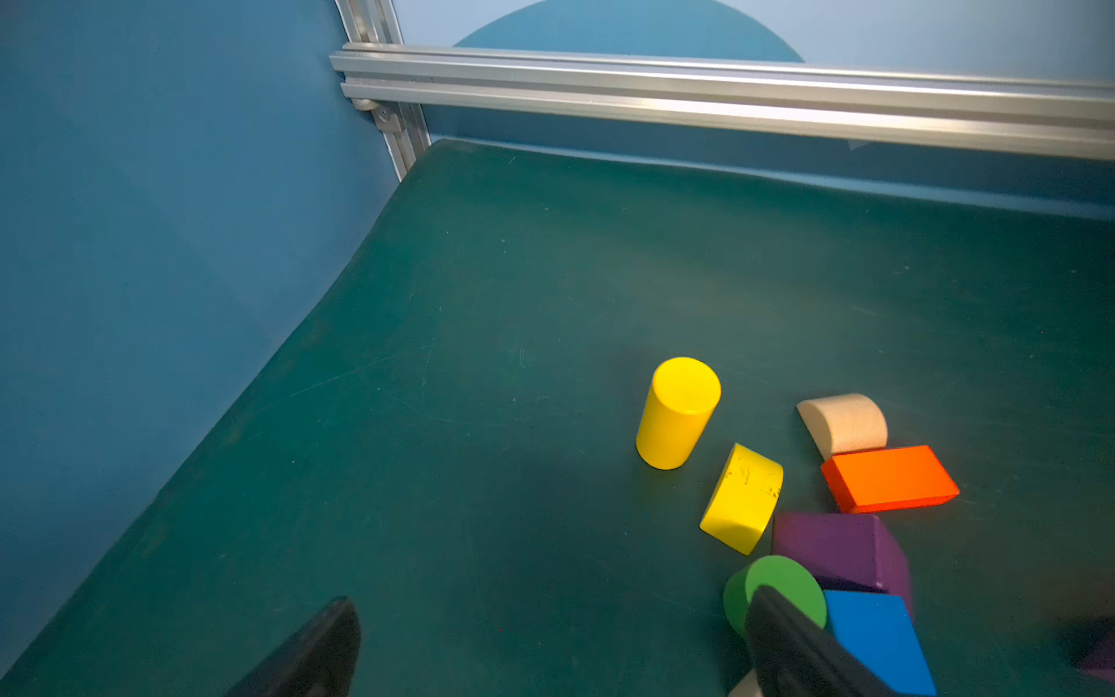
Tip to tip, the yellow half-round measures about 4.6 centimeters.
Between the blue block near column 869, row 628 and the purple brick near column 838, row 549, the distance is 3.0 centimeters.
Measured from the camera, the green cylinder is 15.5 centimeters away.
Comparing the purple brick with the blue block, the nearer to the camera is the blue block.
